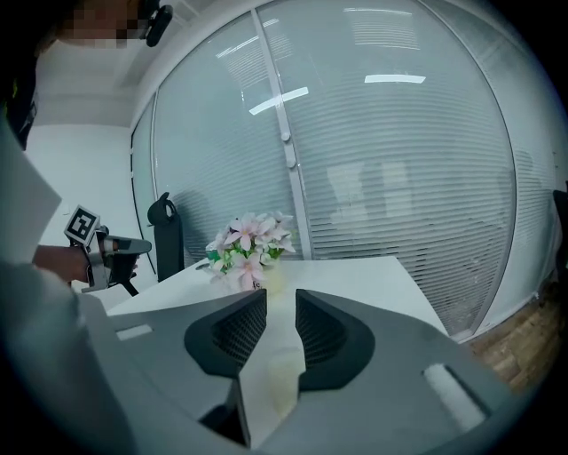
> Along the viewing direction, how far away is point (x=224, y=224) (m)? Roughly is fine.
0.62 m
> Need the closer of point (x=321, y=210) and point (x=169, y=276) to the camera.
point (x=321, y=210)
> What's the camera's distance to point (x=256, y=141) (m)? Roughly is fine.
0.47 m
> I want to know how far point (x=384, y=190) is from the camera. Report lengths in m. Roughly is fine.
0.35 m
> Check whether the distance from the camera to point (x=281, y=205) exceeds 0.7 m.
nope
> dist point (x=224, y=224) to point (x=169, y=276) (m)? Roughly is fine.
0.49 m
